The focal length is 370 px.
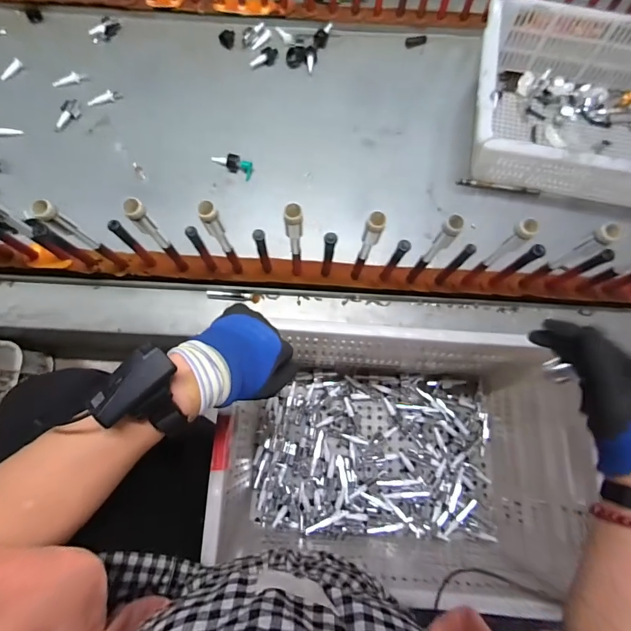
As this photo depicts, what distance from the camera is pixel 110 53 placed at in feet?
2.768

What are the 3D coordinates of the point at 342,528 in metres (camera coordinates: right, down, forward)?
(0.051, 0.406, 0.708)

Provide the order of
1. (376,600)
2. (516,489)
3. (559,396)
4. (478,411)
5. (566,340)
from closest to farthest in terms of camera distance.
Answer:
(376,600)
(566,340)
(559,396)
(516,489)
(478,411)

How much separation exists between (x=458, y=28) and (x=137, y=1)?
0.761 metres

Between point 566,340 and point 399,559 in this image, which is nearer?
point 566,340

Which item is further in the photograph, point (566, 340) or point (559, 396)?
point (559, 396)

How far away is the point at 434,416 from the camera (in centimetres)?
78.9

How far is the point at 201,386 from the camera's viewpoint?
0.346m

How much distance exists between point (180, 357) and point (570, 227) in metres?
0.846

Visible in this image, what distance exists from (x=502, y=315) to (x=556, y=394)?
6.57 inches

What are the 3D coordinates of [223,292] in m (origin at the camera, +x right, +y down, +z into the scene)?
(-0.173, -0.043, 0.695)

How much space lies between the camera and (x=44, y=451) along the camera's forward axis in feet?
1.021

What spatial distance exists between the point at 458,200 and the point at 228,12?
688 mm

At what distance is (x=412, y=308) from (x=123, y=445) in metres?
0.537

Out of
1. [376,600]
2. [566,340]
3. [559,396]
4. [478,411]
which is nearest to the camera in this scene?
[376,600]

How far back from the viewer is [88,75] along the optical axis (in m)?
0.827

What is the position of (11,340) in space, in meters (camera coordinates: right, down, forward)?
(-0.619, 0.050, 0.758)

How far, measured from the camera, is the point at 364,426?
0.787 m

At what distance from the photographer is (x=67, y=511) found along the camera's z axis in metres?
0.301

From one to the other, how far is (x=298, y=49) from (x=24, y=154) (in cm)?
63.1

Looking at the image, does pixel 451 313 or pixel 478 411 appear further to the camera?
pixel 478 411

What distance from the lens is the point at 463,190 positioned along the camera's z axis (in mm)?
774

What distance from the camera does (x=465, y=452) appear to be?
0.765 meters
